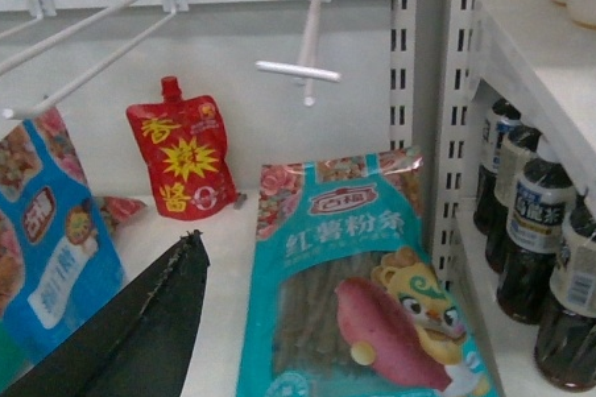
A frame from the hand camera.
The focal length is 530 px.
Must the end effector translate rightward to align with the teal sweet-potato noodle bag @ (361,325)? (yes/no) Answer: no
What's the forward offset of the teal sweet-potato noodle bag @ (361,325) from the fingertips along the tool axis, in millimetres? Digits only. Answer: 221
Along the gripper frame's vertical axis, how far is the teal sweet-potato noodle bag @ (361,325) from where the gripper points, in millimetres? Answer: 282 down
